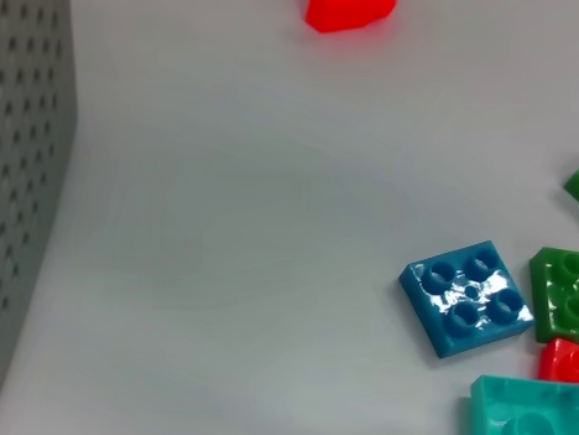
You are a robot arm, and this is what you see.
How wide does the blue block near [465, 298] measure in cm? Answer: 3.3 cm
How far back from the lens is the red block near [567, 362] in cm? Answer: 23.7 cm
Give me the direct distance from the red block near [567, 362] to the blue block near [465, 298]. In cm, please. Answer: 3.6 cm
